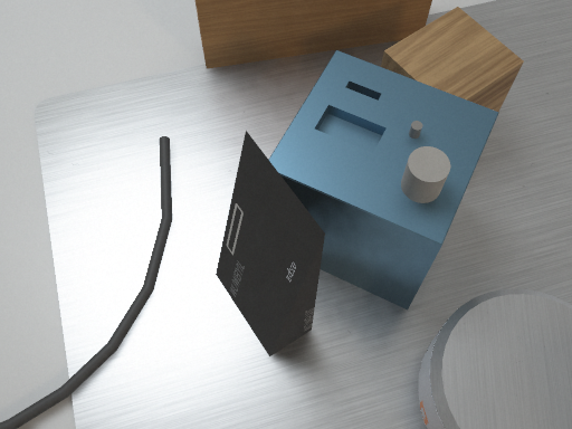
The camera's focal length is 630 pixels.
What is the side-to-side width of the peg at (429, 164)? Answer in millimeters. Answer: 16 millimeters
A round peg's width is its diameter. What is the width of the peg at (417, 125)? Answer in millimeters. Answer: 5 millimeters
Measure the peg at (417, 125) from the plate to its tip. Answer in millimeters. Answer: 6 millimeters
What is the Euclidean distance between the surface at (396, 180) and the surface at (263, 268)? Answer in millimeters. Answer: 67 millimeters
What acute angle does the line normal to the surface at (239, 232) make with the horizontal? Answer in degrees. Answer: 13 degrees
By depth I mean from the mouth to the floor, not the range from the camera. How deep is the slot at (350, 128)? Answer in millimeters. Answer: 6 millimeters
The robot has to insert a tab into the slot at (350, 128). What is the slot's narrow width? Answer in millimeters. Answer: 15 millimeters
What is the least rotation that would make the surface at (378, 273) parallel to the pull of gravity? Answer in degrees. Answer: 0 degrees
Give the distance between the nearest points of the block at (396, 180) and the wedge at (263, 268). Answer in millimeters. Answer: 7 millimeters
